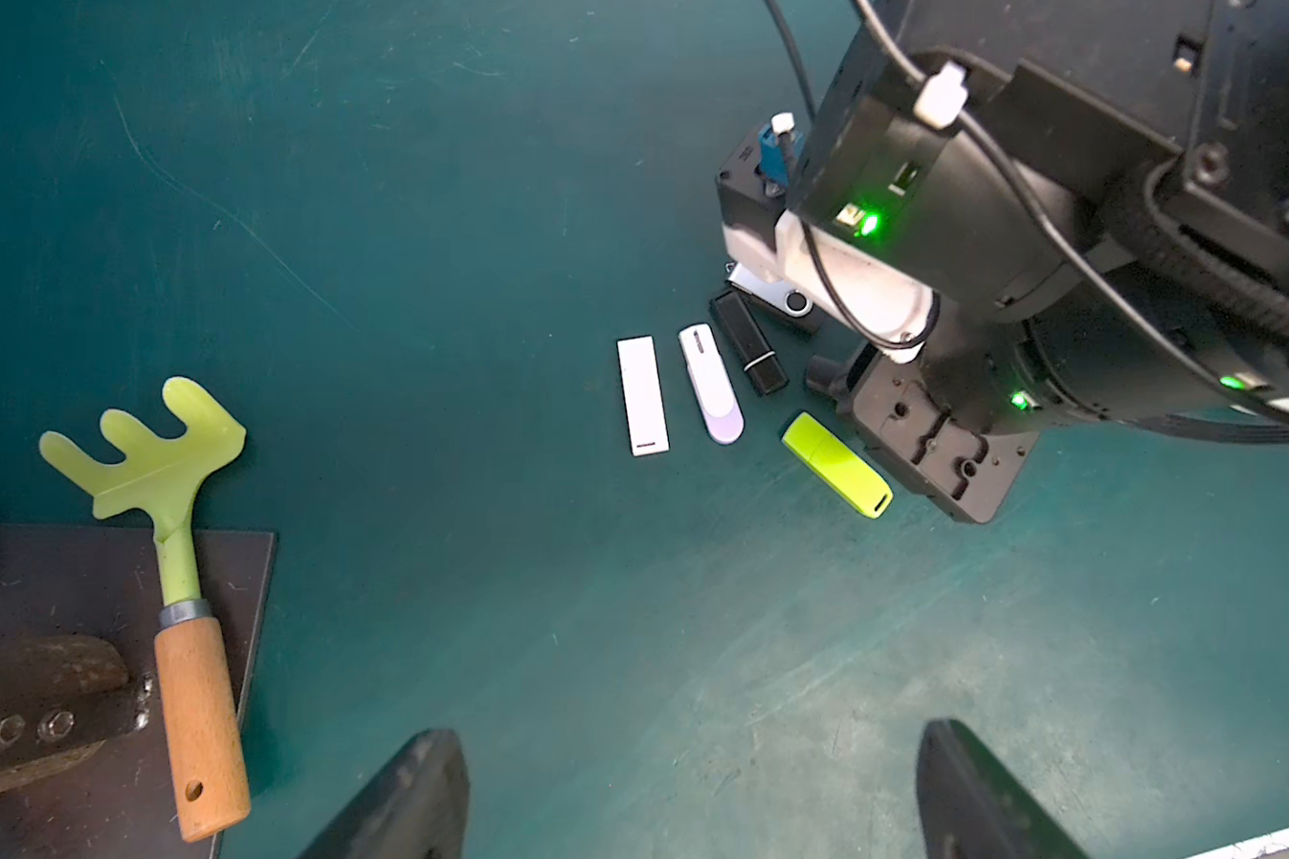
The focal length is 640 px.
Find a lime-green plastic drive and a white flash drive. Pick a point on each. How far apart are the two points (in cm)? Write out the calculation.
Lime-green plastic drive: at (811, 439), depth ≈ 31.3 cm
White flash drive: at (708, 376), depth ≈ 31.8 cm
Difference in the image plane ≈ 5.7 cm
Depth difference = 31.8 − 31.3 = 0.5 cm
Straight-line distance = √(difference in the image plane² + depth difference²) = √(5.7² + 0.5²) = 5.7 cm
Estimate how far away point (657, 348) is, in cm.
32.8
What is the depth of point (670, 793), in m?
0.276
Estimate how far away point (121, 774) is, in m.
0.270
